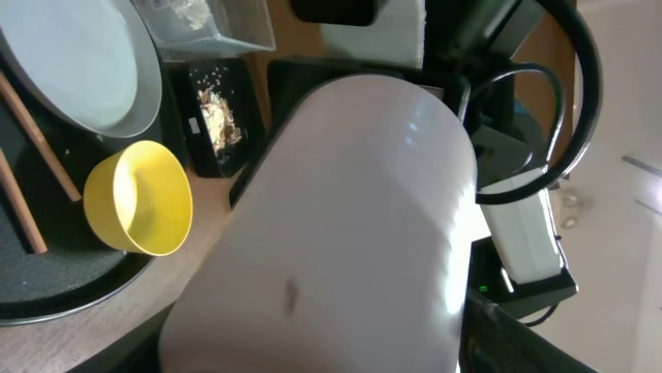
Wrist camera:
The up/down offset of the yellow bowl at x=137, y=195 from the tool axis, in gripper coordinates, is 10 cm down.
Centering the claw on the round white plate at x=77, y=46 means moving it 26 cm left and 5 cm up.
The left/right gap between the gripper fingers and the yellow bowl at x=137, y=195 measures 22 cm left.
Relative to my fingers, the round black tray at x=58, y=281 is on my left.
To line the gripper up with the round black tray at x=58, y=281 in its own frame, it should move 23 cm left and 12 cm down.
